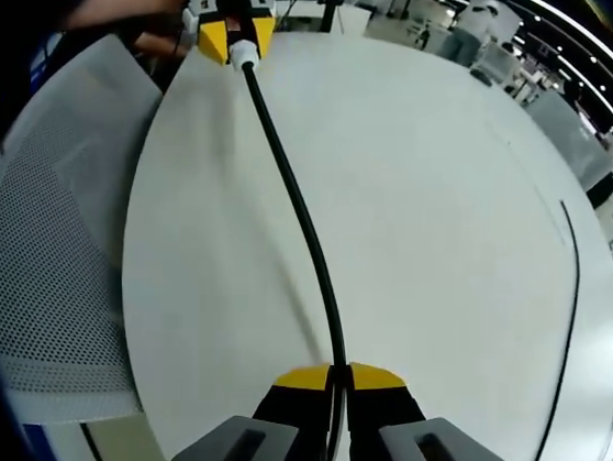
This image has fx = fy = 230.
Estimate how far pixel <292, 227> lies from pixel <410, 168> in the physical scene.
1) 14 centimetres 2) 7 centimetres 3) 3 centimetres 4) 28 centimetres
1)
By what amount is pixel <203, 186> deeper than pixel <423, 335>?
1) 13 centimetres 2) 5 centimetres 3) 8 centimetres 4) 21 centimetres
2)
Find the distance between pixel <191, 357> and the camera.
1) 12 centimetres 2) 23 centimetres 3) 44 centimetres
1)
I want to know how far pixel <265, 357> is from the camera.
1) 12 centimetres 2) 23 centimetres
1)
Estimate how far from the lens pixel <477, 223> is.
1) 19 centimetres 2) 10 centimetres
1)
